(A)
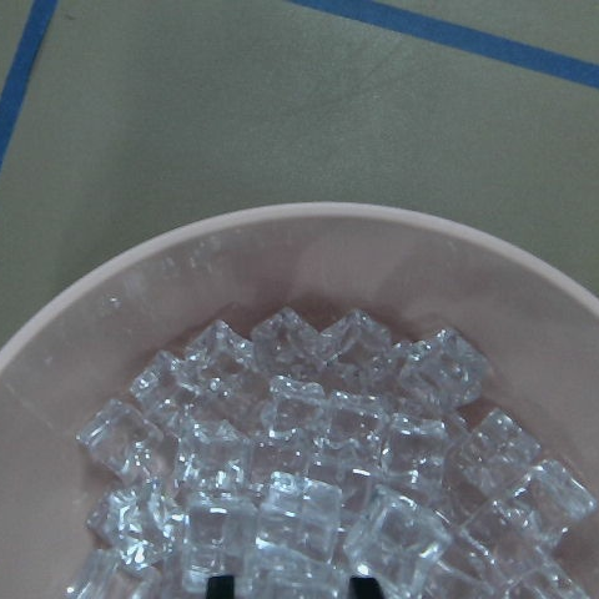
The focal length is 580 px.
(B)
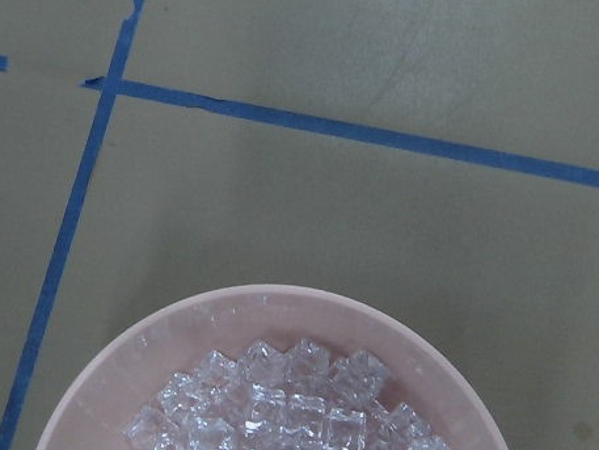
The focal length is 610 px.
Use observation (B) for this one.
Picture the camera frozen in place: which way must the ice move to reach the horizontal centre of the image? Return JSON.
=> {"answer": "right"}
